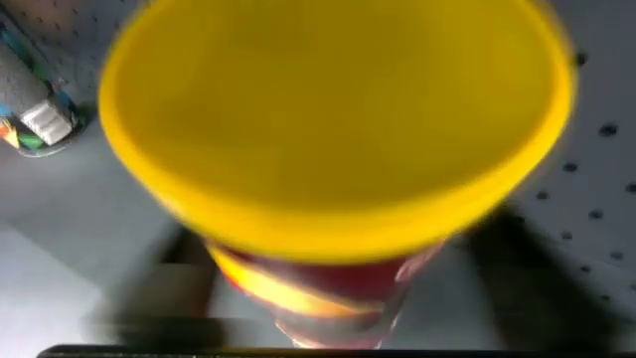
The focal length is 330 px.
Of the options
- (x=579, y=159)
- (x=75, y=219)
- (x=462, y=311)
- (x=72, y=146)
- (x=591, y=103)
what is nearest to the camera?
(x=591, y=103)

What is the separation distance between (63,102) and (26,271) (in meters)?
0.15

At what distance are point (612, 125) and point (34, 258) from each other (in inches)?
14.16

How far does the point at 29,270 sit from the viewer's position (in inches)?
9.49

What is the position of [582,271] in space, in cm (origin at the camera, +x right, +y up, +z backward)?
(16.0, -5.4, -19.7)

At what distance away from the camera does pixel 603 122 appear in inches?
5.02

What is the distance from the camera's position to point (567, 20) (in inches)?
4.28

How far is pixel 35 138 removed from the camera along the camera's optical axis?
292 mm

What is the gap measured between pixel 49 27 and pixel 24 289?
23.3cm

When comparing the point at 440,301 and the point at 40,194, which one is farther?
the point at 40,194

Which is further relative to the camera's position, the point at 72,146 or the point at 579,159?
the point at 72,146

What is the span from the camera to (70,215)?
0.27 metres

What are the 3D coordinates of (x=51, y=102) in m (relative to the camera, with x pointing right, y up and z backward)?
(-0.238, 0.070, -0.291)

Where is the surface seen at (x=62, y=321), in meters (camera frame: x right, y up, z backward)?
(-0.171, -0.094, -0.219)

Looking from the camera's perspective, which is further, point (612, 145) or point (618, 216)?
point (618, 216)

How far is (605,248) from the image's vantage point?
176mm

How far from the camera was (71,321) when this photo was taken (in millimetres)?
219

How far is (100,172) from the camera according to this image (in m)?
0.29

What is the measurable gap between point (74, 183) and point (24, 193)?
40 mm

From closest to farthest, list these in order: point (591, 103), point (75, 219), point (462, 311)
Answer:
point (591, 103)
point (462, 311)
point (75, 219)

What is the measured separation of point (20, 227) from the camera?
0.26 meters

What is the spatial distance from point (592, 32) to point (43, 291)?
33.6 cm

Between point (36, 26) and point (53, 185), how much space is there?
0.16 meters
